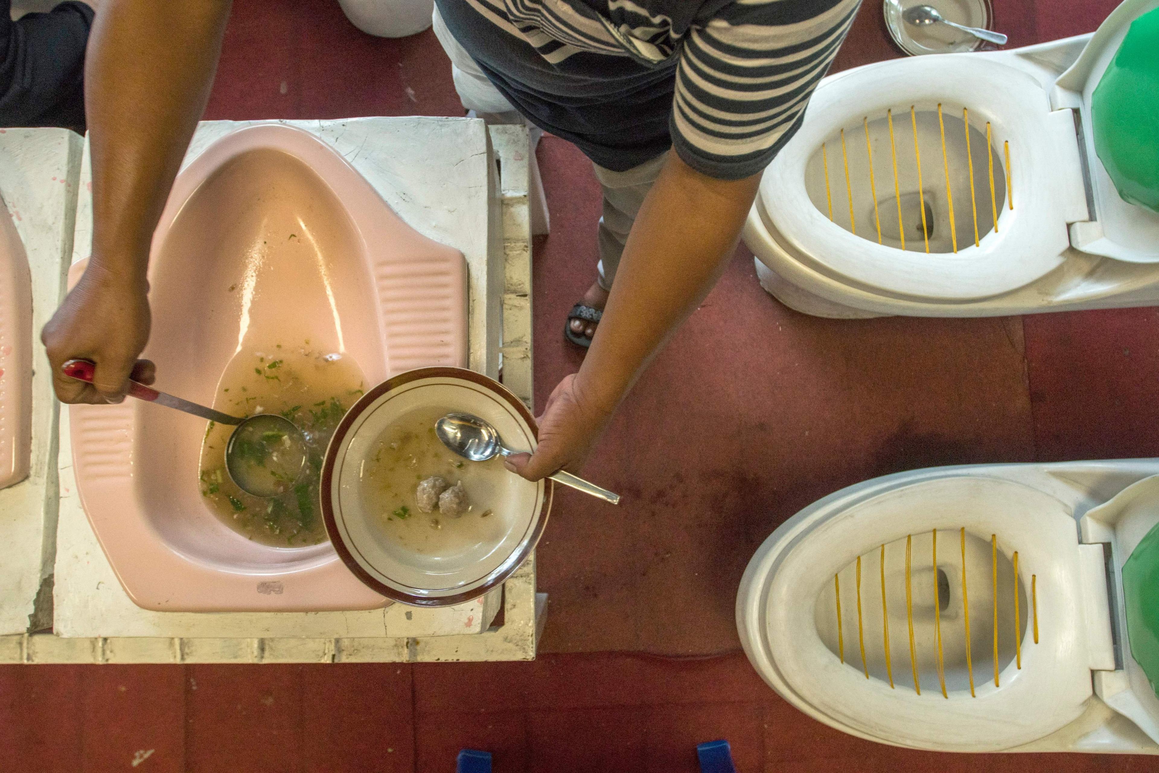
Compute the depth of the white bowl of soup at pixel <419, 463> in camera coordinates.
Answer:
747 mm.
Compute the depth of the metal spoon at pixel <237, 443> in camera coordinates.
Answer:
780 mm.
Compute the depth of the pink squat toilet pan at pixel <241, 301> in camera coordinates.
Answer:
803 mm.
Compute the depth of the point at <196, 17> in camera coordinates.
Answer:
583 mm.
Compute the depth of the point at <169, 432> in camera coordinates.
Answer:
758 mm.
Compute the depth of the point at <456, 439> in camera coordinates.
Answer:
733 mm.
Roughly how far is the pink squat toilet pan at pixel <241, 301> from the white bowl of soup at pixel <419, 463> in the actual scene?
Answer:
260 mm.
